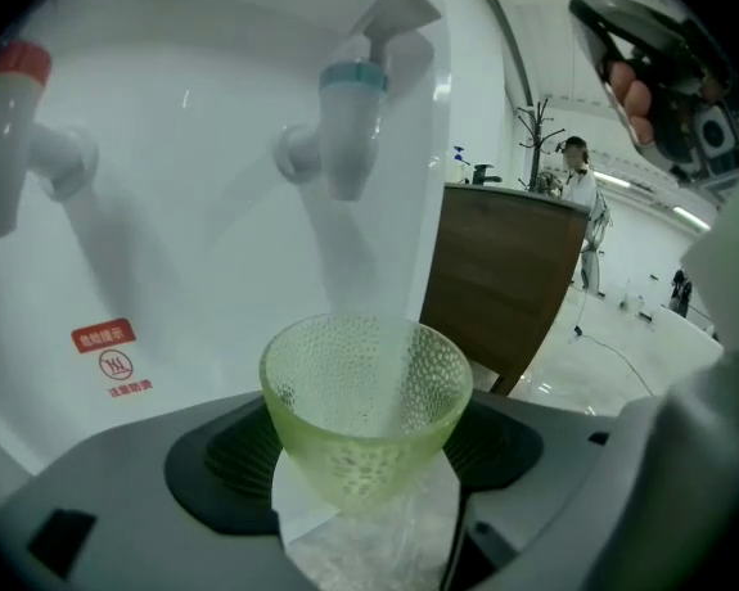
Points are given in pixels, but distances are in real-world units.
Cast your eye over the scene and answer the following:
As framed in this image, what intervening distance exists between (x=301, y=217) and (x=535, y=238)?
23.04 inches

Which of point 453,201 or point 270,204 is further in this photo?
point 453,201

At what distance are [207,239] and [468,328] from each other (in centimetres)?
72.8

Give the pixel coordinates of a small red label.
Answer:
(104, 338)

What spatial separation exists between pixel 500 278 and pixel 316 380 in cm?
60.2

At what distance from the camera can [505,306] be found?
52.8 centimetres

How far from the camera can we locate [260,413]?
2.50 inches

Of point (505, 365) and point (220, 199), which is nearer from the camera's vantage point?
point (220, 199)

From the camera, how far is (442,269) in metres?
0.656

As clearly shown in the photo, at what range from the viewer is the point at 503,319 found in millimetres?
544

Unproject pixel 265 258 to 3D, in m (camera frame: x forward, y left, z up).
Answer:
(0.086, 0.050, 0.018)

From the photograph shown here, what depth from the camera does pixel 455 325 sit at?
0.680 meters

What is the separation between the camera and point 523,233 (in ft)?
1.430

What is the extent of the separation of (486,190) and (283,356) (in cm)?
62.5

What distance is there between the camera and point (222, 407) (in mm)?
57

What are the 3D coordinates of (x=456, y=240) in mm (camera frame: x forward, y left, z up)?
(586, -280, 176)

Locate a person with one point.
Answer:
[578,166]

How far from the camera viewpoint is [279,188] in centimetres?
7.8

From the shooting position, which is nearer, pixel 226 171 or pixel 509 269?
pixel 226 171
